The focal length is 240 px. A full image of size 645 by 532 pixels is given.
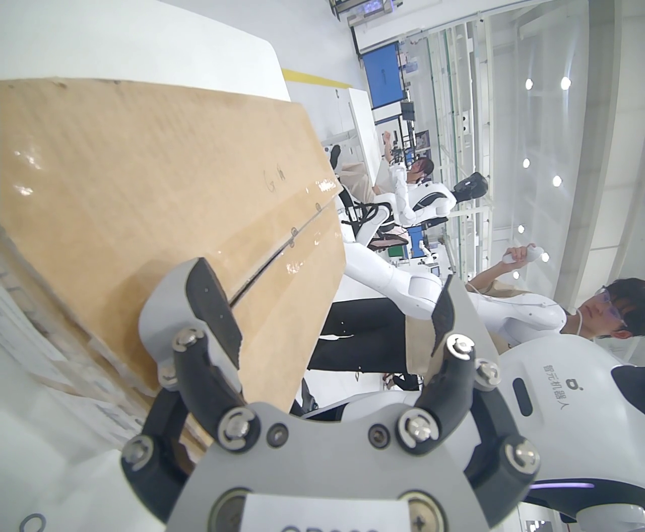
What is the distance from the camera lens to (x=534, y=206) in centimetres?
521.2

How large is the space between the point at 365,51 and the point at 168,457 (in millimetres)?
6634

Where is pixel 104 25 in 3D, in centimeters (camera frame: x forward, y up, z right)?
(22.6, 26.1, -24.3)

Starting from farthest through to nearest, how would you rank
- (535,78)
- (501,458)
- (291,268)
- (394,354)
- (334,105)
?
(535,78) > (334,105) > (394,354) > (291,268) > (501,458)

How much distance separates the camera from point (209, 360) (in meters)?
0.074

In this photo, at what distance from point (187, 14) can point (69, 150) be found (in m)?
0.439

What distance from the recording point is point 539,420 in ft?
1.173

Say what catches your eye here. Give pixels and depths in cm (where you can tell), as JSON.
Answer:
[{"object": "small metal ring", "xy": [30, 518]}, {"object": "closed cardboard box", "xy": [150, 172], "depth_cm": 10.5}]

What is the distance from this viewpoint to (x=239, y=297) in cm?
14.7

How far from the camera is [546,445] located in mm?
334

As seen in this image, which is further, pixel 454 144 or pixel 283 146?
pixel 454 144

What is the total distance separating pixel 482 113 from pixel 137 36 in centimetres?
675.4

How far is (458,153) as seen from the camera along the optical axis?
18.644ft

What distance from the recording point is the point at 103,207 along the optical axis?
0.087 m

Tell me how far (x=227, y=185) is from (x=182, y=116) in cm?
4.2

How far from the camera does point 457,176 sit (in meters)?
5.858

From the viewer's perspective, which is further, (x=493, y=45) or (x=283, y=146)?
(x=493, y=45)

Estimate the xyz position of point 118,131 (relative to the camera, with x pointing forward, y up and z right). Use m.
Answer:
(0.095, 0.057, -0.088)
